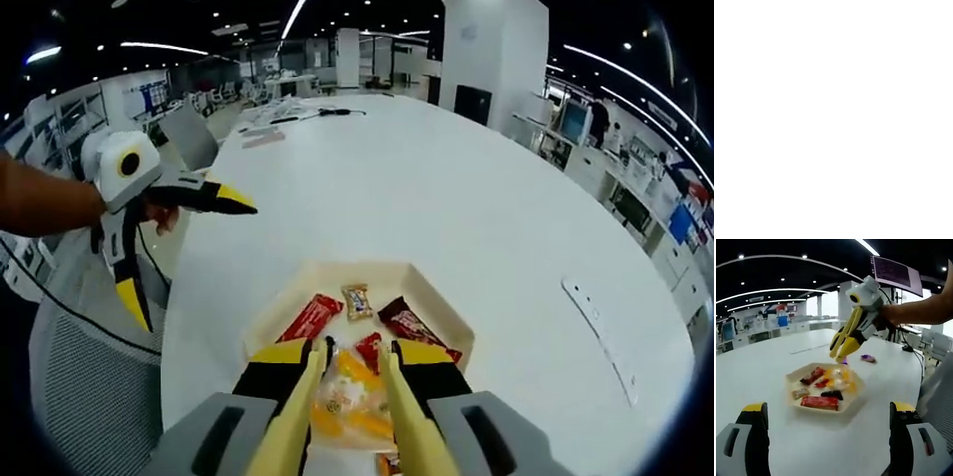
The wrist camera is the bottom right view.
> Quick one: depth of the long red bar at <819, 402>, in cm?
approx. 21.0 centimeters
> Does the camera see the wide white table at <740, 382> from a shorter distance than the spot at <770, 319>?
yep
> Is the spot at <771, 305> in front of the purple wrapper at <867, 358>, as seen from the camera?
nope
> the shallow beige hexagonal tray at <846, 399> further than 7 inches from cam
yep
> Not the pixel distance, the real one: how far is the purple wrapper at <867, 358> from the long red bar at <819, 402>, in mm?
approx. 321 millimeters
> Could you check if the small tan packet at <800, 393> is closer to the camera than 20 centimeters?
nope
